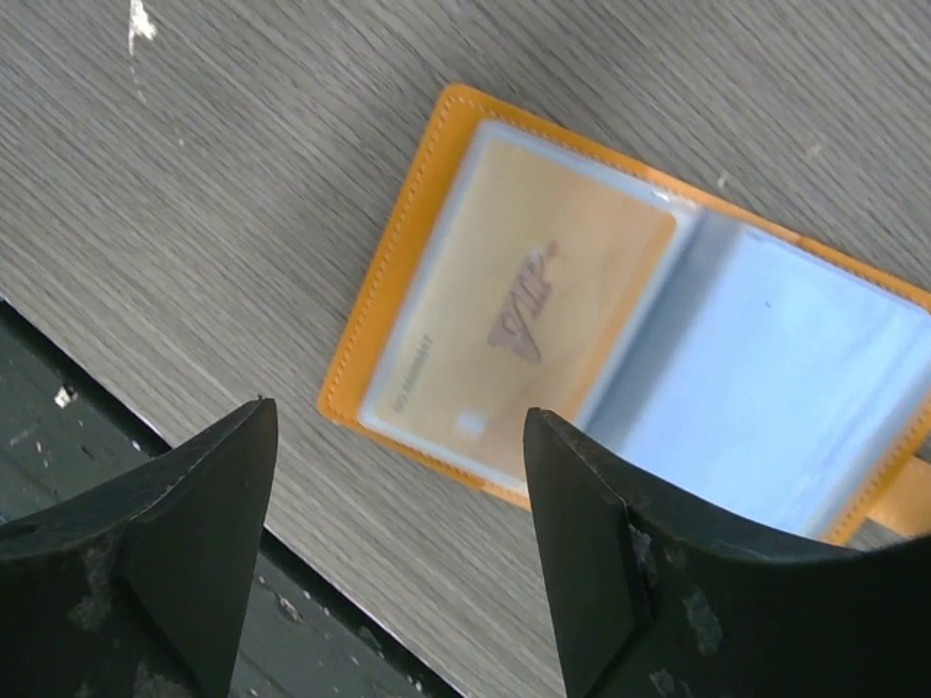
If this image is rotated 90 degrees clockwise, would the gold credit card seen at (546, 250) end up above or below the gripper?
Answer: below
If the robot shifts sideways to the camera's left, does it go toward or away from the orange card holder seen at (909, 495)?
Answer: away from
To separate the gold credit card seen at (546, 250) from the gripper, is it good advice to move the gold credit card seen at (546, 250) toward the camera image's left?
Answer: no
